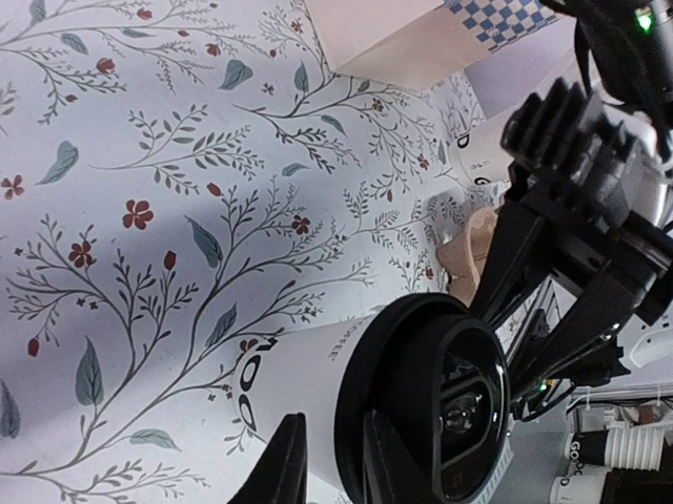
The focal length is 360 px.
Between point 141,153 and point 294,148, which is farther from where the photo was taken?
point 294,148

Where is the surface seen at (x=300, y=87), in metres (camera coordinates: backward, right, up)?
(-0.259, -0.026, 0.123)

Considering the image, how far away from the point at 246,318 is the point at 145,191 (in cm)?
8.9

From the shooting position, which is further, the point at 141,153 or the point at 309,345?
the point at 141,153

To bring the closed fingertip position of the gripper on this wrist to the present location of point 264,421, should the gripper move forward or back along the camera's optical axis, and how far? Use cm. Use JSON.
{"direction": "forward", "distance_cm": 4.9}

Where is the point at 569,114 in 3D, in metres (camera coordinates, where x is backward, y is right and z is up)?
(-0.069, 0.056, 0.031)

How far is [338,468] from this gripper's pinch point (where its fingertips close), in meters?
0.015

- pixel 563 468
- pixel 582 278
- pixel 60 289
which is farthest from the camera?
pixel 563 468

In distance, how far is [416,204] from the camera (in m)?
0.327

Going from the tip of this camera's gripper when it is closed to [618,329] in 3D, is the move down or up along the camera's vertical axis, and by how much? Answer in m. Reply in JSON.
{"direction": "up", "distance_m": 0.019}

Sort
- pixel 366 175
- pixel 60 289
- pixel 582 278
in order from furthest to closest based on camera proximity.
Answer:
pixel 366 175, pixel 582 278, pixel 60 289

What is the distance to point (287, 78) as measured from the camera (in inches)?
9.92

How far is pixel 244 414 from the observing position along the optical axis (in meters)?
0.172

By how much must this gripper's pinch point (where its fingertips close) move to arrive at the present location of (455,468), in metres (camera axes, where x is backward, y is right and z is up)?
(-0.005, 0.040, -0.022)

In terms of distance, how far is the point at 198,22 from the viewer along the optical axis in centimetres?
20.6

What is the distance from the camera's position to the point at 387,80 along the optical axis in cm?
33.4

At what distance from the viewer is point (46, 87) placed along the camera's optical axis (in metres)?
0.136

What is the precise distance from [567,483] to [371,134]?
0.699 m

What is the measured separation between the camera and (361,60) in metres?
0.278

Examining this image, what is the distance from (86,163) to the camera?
149mm

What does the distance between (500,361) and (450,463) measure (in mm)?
44

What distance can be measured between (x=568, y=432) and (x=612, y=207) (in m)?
0.782

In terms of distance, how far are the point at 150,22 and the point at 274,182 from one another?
140 millimetres

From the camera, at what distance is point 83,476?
115mm

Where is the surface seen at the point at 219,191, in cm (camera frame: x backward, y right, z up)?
(-19.8, -6.6, 3.2)

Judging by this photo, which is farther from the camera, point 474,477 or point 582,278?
point 582,278

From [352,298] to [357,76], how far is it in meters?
0.204
